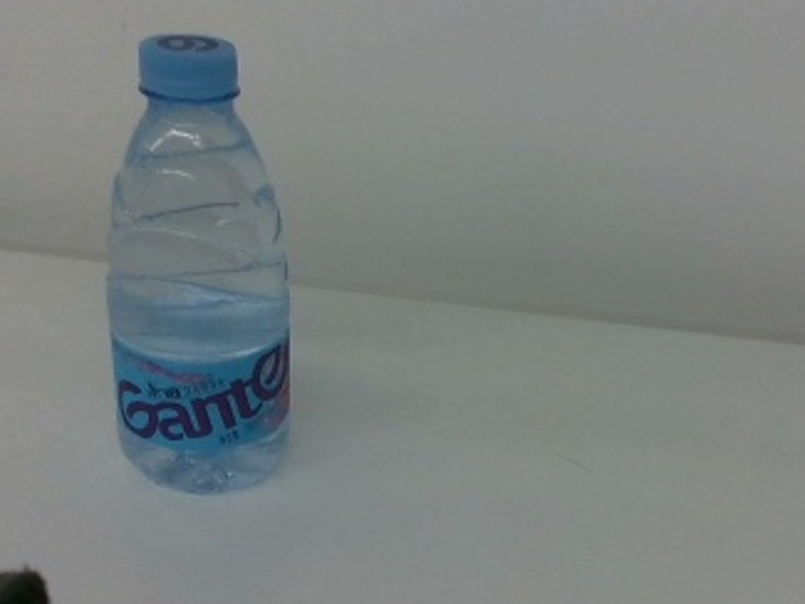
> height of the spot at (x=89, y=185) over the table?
24 mm
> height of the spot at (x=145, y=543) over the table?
0 mm
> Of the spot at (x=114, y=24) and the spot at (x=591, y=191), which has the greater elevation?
The spot at (x=114, y=24)
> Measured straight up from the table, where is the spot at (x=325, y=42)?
121 mm
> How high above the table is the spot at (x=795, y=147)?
95 mm
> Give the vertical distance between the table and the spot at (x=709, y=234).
41 mm
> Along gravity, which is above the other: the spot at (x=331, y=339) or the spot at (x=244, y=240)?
The spot at (x=244, y=240)
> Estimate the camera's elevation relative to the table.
262 mm
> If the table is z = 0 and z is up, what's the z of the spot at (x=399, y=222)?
25 mm
